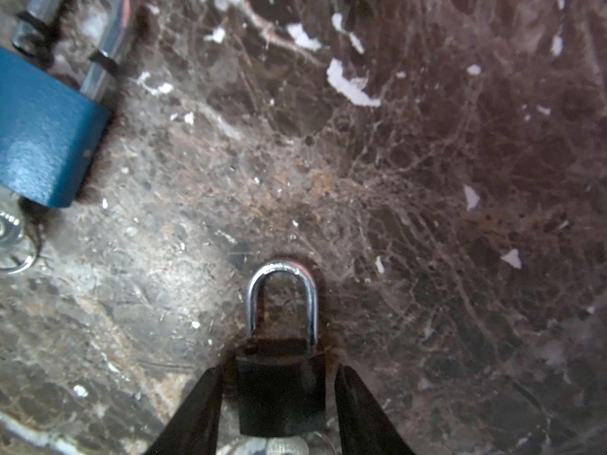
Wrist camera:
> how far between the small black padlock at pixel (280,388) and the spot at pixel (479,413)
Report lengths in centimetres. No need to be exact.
~9cm
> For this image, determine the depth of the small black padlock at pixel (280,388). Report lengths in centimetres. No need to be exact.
~8cm
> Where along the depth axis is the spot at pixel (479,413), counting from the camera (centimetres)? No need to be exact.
~11cm
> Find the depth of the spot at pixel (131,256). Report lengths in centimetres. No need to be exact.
~9cm
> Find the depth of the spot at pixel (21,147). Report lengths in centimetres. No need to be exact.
~7cm
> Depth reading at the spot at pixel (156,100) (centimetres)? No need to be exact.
~8cm
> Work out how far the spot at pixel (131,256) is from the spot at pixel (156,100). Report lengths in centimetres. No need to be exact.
~5cm
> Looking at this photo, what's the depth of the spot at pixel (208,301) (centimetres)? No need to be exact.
~9cm
